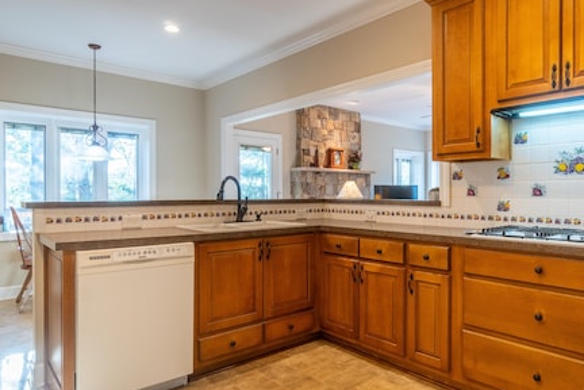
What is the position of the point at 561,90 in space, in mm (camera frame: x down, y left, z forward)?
(-541, -1393, 1916)

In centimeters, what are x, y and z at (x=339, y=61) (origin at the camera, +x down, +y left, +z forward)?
(-126, -46, 369)

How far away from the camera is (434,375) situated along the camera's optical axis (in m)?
2.29

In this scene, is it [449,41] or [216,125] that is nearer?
[449,41]

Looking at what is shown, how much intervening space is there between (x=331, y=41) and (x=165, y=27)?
1650 mm

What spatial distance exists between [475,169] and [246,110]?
3.16 metres

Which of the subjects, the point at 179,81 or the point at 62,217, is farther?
the point at 179,81

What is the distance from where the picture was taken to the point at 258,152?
20.4 ft

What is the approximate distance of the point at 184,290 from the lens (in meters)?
2.39

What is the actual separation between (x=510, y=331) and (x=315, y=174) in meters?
4.79

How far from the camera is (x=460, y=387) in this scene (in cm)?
218

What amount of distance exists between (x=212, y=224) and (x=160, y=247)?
2.63 ft

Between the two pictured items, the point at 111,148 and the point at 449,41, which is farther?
the point at 111,148

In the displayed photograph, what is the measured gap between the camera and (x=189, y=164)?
19.4 ft

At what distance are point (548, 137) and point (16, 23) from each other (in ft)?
15.4

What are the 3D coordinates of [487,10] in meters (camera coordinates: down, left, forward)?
(-1.08, -1.15, 2.21)

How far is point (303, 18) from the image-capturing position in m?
3.63

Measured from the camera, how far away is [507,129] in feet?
7.88

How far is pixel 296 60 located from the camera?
422cm

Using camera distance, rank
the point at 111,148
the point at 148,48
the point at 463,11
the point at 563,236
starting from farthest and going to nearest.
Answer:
the point at 111,148 → the point at 148,48 → the point at 463,11 → the point at 563,236

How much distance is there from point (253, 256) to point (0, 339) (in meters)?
2.26

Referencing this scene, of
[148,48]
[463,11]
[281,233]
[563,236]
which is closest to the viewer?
[563,236]

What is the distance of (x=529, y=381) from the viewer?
1.85m
